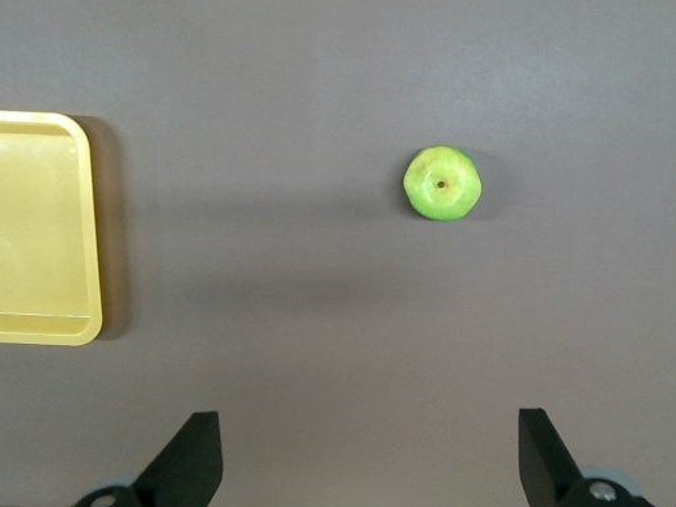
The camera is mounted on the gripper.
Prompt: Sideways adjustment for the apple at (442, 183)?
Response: right by 2.1 in

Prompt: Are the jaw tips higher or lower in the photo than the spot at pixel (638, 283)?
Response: lower

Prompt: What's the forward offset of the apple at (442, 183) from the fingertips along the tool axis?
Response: 13.7 in

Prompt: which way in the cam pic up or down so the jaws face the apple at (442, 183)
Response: up

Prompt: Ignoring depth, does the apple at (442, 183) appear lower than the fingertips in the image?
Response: no

